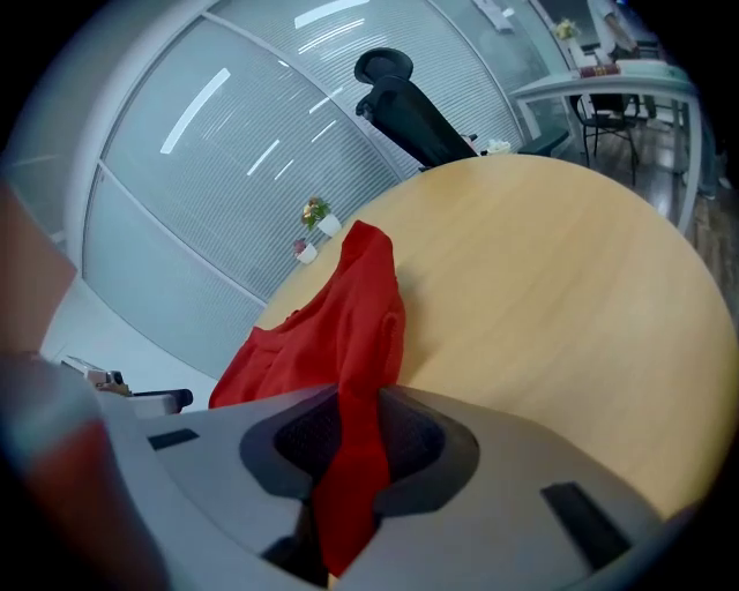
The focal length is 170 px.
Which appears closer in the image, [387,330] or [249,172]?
[387,330]

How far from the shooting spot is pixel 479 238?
0.439 ft

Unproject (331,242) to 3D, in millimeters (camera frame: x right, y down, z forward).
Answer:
(-106, -173, 525)

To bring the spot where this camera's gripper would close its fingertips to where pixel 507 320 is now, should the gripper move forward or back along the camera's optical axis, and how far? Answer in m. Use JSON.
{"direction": "back", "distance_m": 0.022}

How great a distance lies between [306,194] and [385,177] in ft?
1.37

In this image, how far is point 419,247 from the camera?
0.19 metres

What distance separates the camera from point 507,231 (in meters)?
0.12

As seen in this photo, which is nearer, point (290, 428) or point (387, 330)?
point (290, 428)

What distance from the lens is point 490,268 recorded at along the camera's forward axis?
0.366ft

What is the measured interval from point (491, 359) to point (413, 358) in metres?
0.05

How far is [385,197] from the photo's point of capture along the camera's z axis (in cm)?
44.7

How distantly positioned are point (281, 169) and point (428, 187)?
2.553ft

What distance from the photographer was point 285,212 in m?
0.79

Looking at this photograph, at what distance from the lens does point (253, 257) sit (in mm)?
865

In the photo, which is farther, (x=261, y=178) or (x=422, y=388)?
(x=261, y=178)

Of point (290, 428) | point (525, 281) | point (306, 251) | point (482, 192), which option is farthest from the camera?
point (306, 251)

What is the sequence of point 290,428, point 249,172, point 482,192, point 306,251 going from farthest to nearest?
point 249,172 → point 306,251 → point 482,192 → point 290,428

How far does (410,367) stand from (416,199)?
296mm

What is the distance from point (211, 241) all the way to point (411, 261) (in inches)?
43.31

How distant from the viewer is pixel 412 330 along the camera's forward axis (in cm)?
12.8

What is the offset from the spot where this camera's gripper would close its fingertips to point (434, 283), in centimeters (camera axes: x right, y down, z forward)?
(6.5, -6.6, 3.5)

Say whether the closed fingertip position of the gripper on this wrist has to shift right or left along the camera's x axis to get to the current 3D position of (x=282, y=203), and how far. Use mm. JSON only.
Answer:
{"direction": "left", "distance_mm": 414}

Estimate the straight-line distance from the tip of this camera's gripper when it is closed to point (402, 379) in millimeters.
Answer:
31

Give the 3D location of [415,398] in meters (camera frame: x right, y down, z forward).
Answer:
(0.026, 0.054, 0.084)

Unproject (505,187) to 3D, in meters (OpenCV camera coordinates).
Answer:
(0.156, -0.124, 0.144)

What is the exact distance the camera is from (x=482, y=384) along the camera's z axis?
0.08 metres

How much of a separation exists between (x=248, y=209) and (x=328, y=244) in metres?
0.58
